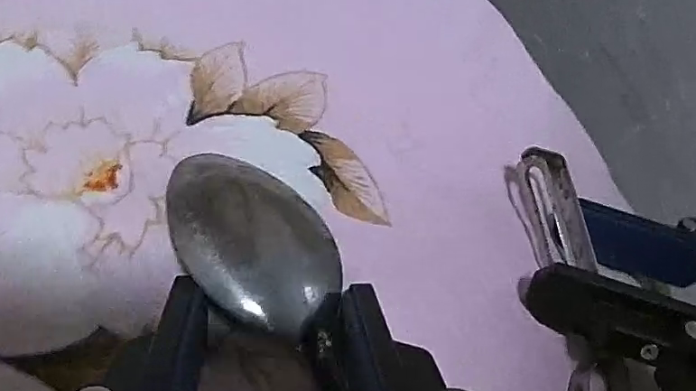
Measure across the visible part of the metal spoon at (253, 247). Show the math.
Physical span: about 4.8 cm
Edges: (170, 177), (323, 306)
Span in pixels = sqrt((323 - 170)^2 + (306 - 177)^2) = 200 px
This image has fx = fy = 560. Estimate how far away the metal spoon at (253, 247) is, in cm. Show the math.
Distance from the camera = focal length * physical span / span in pixels = 560 * 4.8 / 200 = 13.4 cm
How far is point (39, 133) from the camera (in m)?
0.130
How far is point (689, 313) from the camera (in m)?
0.113
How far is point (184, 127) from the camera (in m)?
0.148
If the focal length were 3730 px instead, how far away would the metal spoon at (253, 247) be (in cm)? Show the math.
Distance from the camera = focal length * physical span / span in pixels = 3730 * 4.8 / 200 = 89.5 cm
